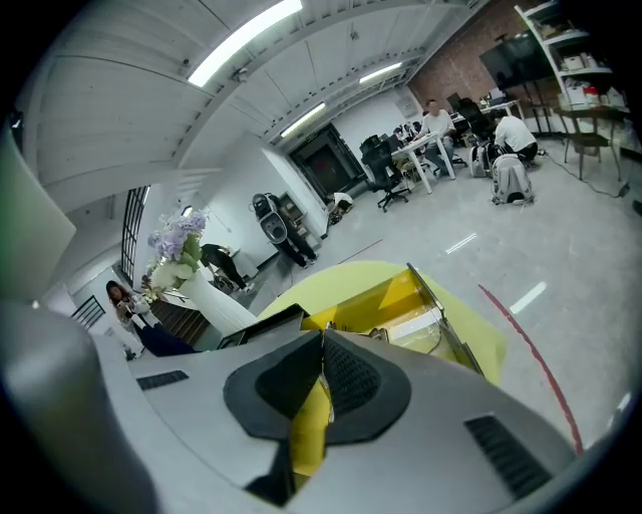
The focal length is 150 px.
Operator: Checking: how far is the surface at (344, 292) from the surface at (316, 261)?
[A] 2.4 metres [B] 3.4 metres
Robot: A
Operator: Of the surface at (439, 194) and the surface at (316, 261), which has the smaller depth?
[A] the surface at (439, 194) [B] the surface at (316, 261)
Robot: A
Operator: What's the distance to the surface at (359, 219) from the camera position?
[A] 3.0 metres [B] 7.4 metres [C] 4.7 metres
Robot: A
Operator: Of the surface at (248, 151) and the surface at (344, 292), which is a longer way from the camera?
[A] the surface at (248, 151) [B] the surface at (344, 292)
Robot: A
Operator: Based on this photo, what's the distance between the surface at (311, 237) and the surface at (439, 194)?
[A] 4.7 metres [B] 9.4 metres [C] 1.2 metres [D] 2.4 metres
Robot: D
